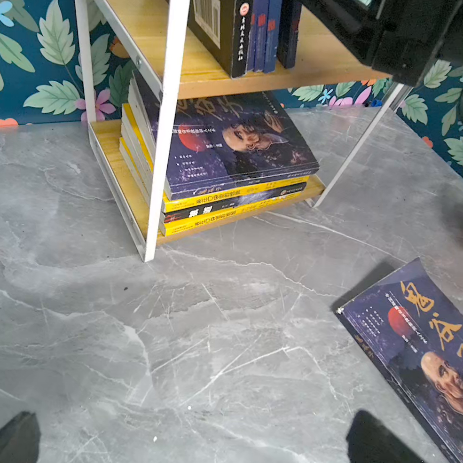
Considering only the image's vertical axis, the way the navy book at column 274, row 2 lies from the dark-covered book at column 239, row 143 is up.
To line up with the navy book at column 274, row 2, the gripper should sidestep right.
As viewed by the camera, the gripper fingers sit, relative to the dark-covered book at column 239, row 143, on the left.
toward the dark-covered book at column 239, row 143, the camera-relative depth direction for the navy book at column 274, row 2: farther
